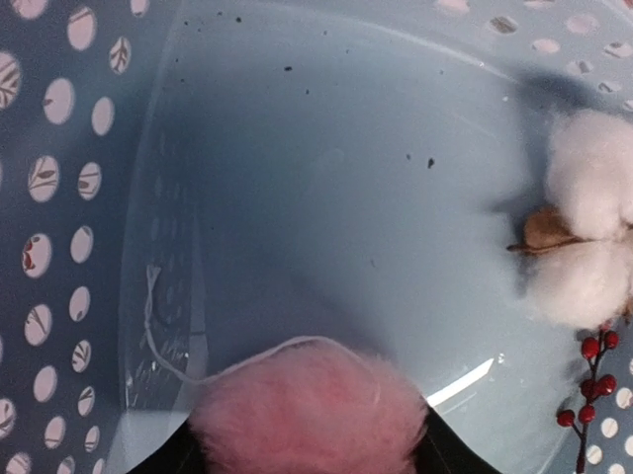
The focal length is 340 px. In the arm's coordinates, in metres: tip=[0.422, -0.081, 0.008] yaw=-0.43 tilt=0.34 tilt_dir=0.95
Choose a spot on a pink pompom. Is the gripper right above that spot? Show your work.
Pink pompom: pixel (313, 409)
Where the gripper would land: (313, 397)
Offset right in the image ≈ -0.002 m
Offset up in the image ≈ 0.013 m (as if seen from straight overhead; perspective puts the point's pixel below the landing spot)
Image right, in the arm's axes = (cos(yaw), sin(yaw)) = (cos(-0.43), sin(-0.43)) = (0.909, -0.417)
Image up, in the arm's axes = (-sin(yaw), cos(yaw)) = (0.417, 0.909)
Move = offset right × image right + offset up × image up = -0.002 × (0.909, -0.417) + 0.013 × (0.417, 0.909) = (0.004, 0.013) m
New position = tip + move = (0.422, -0.081) + (0.004, 0.013) = (0.426, -0.068) m
Distance to move = √(0.004² + 0.013²) = 0.014 m
Lined up (within 0.02 m)? 0.014 < 0.02, so yes
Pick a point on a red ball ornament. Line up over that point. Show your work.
Red ball ornament: pixel (589, 350)
Where the gripper would land: (313, 397)
Offset right in the image ≈ 0.109 m
Offset up in the image ≈ 0.004 m
Image right, in the arm's axes = (cos(yaw), sin(yaw)) = (cos(-0.43), sin(-0.43)) = (0.909, -0.417)
Image up, in the arm's axes = (-sin(yaw), cos(yaw)) = (0.417, 0.909)
Move = offset right × image right + offset up × image up = 0.109 × (0.909, -0.417) + 0.004 × (0.417, 0.909) = (0.101, -0.042) m
New position = tip + move = (0.422, -0.081) + (0.101, -0.042) = (0.523, -0.123) m
Distance to move = √(0.101² + (-0.042)²) = 0.109 m
Lined up before moving (within 0.02 m)? 0.109 ≥ 0.02, so no
